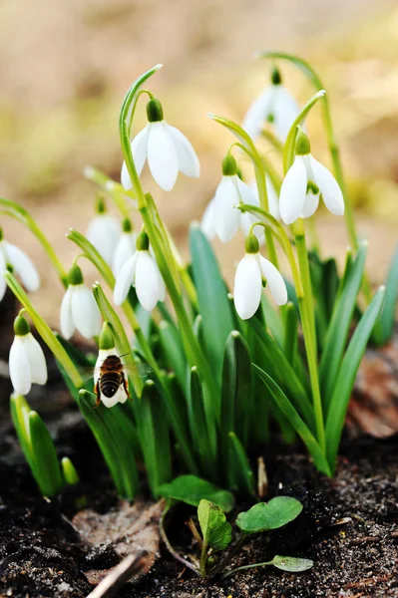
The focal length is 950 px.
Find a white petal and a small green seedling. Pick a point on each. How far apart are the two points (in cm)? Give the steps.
White petal: at (162, 156), depth ≈ 27.4 cm
Small green seedling: at (224, 529), depth ≈ 29.1 cm
Gap across the image ≈ 11.4 cm
Depth gap = 29.1 − 27.4 = 1.7 cm
Straight-line distance = √(gap across the image² + depth gap²) = √(11.4² + 1.7²) = 11.5 cm
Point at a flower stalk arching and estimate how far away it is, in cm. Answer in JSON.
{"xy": [45, 332], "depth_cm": 29.8}
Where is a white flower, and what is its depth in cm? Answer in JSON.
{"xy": [162, 151], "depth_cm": 27.5}
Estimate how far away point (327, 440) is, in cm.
32.4
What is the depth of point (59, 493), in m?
0.334
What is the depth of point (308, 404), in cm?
31.7
